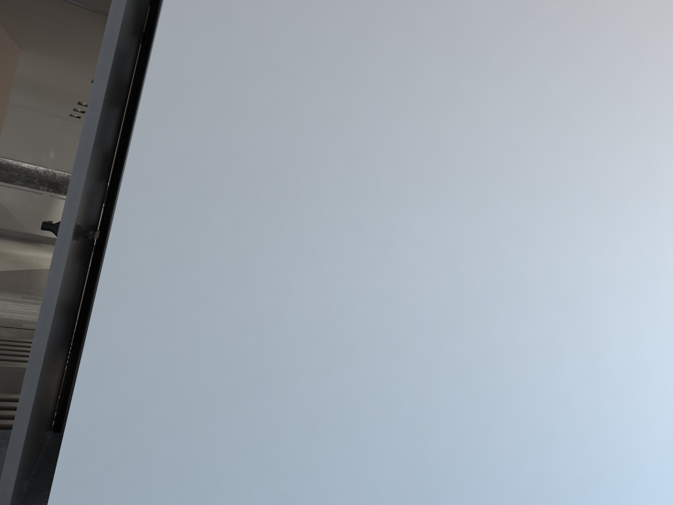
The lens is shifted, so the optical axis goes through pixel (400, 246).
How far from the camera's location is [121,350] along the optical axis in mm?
1349

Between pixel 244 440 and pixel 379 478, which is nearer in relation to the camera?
pixel 244 440

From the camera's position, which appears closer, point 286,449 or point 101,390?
point 101,390

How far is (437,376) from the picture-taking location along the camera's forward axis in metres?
1.70

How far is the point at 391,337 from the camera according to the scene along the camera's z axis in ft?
5.34

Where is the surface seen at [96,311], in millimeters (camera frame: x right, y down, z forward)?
(-694, 148, 1321)

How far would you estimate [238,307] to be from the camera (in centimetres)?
145

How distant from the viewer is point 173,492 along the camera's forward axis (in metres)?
1.41

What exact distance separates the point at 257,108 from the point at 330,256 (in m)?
0.42

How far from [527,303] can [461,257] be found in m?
0.28

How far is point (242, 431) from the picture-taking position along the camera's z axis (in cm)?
147

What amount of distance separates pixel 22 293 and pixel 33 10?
2728 millimetres

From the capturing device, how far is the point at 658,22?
6.45ft

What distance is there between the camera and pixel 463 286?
1715mm

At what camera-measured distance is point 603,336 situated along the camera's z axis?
6.40ft

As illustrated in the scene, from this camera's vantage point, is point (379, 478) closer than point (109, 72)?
Yes

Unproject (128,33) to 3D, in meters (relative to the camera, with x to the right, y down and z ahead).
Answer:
(-0.99, -0.77, 2.10)

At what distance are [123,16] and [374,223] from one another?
1.09m

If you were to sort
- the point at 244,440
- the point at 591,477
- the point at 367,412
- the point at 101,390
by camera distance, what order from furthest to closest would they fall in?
the point at 591,477, the point at 367,412, the point at 244,440, the point at 101,390

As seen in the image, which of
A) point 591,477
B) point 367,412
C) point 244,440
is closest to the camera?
point 244,440

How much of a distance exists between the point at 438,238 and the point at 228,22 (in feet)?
2.58

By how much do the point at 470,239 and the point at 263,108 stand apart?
69 cm

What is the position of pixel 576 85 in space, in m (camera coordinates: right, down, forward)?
(0.56, -0.51, 1.84)
